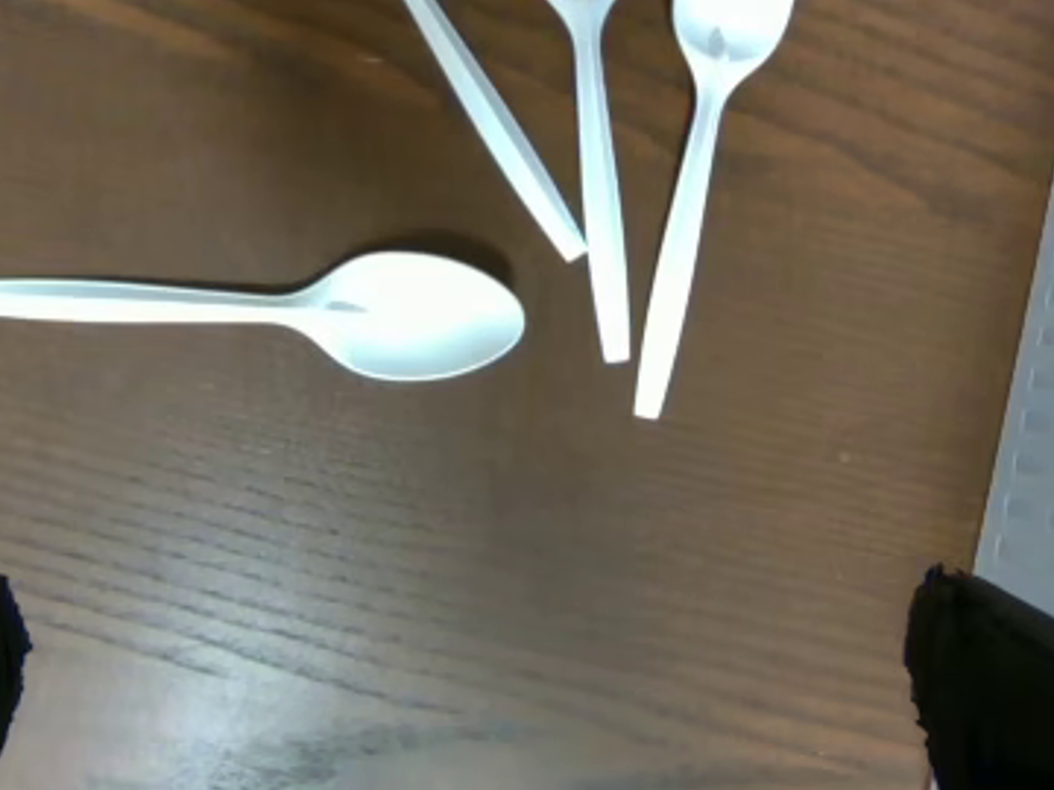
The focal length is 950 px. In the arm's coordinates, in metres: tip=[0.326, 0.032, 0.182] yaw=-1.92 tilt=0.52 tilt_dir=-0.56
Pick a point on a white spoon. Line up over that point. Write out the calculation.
White spoon: pixel (411, 317)
Going straight down, the gripper lands at: (376, 430)
Offset right in the image ≈ 0.010 m
Offset up in the image ≈ 0.033 m
Image right, in the arm's axes = (cos(yaw), sin(yaw)) = (cos(-1.92), sin(-1.92)) = (-0.342, -0.940)
Image up, in the arm's axes = (-sin(yaw), cos(yaw)) = (0.940, -0.342)
Move = offset right × image right + offset up × image up = 0.010 × (-0.342, -0.940) + 0.033 × (0.940, -0.342) = (0.028, -0.021) m
Target = tip + move = (0.326, 0.032) + (0.028, -0.021) = (0.354, 0.011) m
Length of the move = √(0.028² + (-0.021)²) = 0.035 m
Lined up to begin with (within 0.02 m)? 0.035 ≥ 0.02, so no
